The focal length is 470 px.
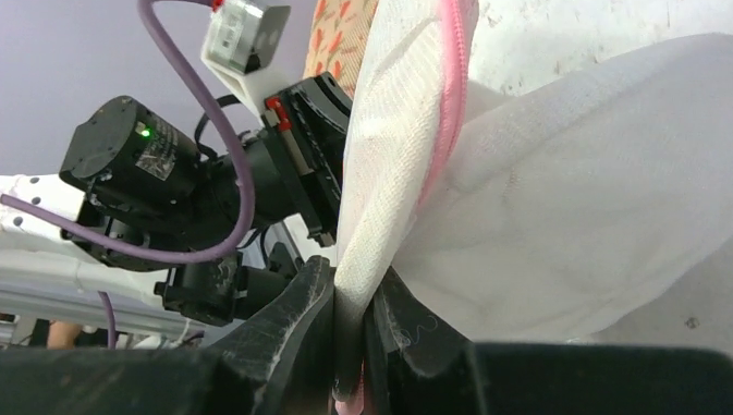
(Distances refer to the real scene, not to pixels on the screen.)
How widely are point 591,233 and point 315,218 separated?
0.171m

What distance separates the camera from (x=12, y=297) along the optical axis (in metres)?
0.695

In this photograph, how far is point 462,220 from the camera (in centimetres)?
14.3

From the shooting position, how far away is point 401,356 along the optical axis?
0.236 feet

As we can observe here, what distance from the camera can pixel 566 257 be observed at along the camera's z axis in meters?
0.155

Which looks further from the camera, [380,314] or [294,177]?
[294,177]

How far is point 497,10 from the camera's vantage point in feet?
1.315

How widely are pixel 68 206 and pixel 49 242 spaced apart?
34 millimetres

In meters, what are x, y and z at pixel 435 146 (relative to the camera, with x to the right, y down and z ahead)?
(0.015, -0.013, 0.103)

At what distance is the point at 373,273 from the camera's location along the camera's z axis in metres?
0.109

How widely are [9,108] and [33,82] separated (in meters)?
0.051

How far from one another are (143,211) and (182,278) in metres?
0.199

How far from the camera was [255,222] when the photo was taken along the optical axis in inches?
12.52

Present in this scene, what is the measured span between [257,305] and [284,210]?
257 millimetres

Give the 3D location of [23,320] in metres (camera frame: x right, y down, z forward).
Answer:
(-0.663, 0.219, 0.890)

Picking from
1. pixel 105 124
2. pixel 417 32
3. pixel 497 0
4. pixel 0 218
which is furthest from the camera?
pixel 497 0

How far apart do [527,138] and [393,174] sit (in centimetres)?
4.7

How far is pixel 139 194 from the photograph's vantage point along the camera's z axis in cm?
27.9

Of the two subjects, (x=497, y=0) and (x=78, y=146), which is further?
(x=497, y=0)

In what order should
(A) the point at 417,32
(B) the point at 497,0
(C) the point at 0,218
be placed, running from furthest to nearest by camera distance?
(B) the point at 497,0 → (C) the point at 0,218 → (A) the point at 417,32

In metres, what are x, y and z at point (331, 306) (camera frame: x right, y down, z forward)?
(-0.008, 0.024, 0.113)

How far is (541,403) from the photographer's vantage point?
1.23 inches

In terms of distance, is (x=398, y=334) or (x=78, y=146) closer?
(x=398, y=334)
